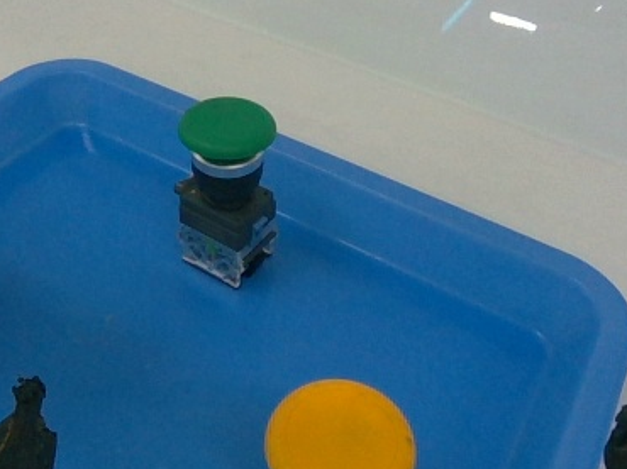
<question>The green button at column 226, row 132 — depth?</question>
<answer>25.8 cm.</answer>
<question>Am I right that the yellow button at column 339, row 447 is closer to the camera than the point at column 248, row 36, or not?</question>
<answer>Yes.</answer>
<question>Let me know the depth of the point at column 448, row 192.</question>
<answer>37.1 cm.</answer>
